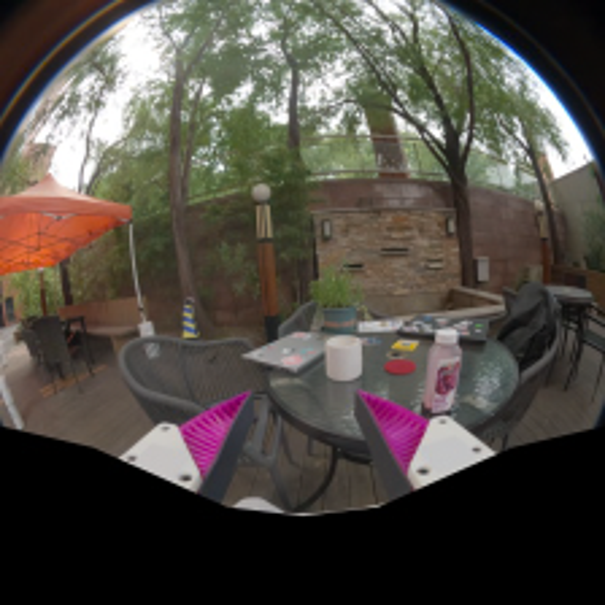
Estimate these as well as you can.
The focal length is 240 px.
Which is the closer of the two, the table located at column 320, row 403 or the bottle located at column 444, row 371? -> the bottle
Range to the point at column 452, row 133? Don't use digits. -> nine feet
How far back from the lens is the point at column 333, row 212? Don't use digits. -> eleven feet
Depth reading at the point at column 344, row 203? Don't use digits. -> eleven feet
